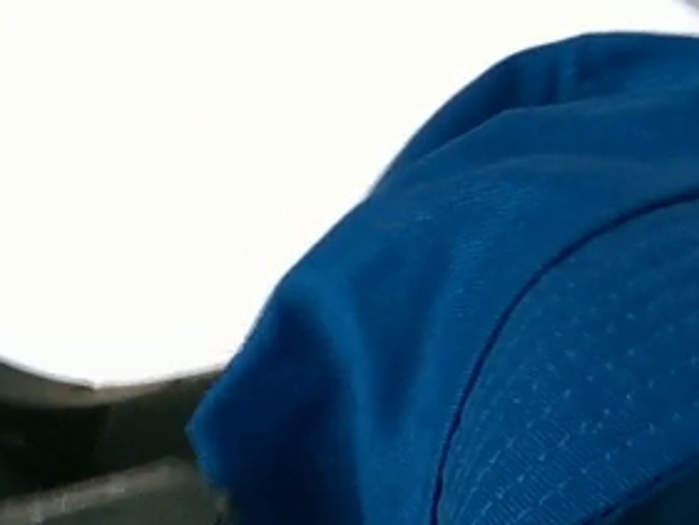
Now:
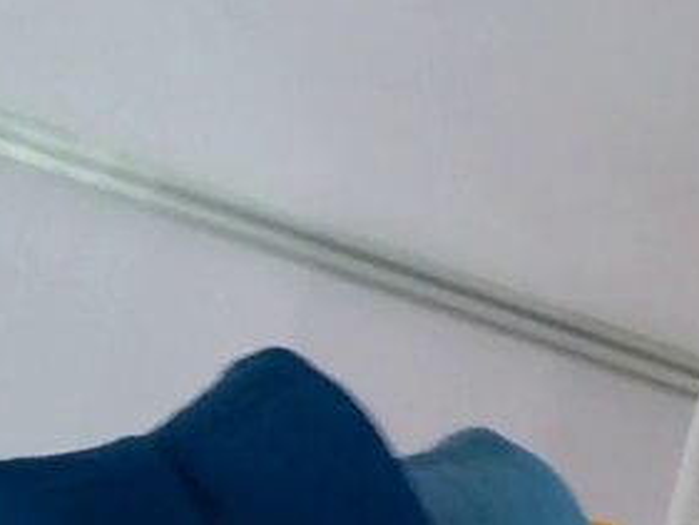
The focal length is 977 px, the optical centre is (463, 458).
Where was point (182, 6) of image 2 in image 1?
out of view
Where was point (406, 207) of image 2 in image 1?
out of view
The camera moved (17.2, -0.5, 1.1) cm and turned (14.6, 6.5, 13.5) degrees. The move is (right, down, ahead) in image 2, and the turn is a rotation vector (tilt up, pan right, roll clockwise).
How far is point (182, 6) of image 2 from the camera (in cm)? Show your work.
Match in image 1: out of view, so can't triangulate
Depth ≈ 60.3 cm
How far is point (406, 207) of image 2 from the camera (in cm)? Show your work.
Match in image 1: out of view, so can't triangulate
Depth ≈ 76.2 cm
